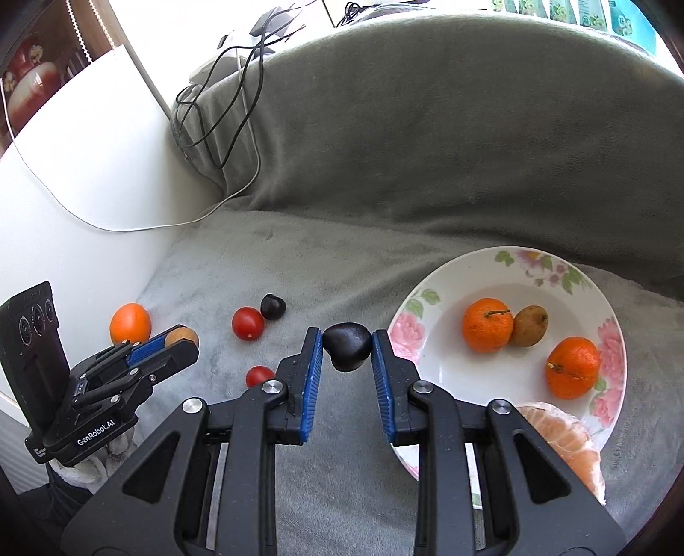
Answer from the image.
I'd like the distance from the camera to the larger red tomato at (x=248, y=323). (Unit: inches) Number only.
8.9

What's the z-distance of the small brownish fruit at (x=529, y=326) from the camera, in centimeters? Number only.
13.9

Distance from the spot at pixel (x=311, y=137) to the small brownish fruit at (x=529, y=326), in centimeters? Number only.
25.7

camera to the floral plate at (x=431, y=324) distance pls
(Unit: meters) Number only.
0.174

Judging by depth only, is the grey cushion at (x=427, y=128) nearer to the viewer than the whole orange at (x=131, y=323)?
yes

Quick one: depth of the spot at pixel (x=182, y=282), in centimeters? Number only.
33.5

